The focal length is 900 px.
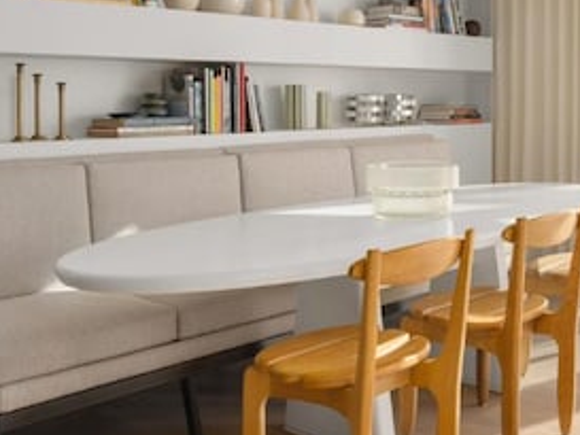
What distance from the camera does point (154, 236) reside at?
9.14ft

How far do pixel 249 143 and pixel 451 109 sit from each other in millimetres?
1555

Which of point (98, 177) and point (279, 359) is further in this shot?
point (98, 177)

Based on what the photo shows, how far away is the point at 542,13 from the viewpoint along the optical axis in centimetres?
517

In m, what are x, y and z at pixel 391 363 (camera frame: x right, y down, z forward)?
(0.26, 0.37, 2.34)

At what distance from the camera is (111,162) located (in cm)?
346

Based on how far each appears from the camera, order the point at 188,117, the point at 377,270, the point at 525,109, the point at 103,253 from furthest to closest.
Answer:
the point at 525,109, the point at 188,117, the point at 103,253, the point at 377,270

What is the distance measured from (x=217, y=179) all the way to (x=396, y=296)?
934 mm

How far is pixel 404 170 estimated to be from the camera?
2.98m

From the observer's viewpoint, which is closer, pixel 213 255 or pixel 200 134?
pixel 213 255

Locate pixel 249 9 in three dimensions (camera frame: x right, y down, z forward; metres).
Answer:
(-0.19, -1.00, 4.33)

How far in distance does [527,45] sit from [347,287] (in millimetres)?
2947

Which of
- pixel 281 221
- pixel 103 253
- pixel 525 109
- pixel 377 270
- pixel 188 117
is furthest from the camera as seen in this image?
pixel 525 109

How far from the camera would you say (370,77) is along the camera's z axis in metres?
5.05

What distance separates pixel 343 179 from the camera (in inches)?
166

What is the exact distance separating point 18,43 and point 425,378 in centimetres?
195

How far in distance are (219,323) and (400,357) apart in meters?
0.92

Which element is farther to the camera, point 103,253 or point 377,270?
point 103,253

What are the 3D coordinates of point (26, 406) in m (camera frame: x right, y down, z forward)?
(-0.69, 0.50, 2.60)

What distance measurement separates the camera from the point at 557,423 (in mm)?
3034

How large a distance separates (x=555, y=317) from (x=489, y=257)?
0.66 meters

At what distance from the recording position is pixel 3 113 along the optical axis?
11.7 feet

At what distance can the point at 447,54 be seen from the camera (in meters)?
5.14
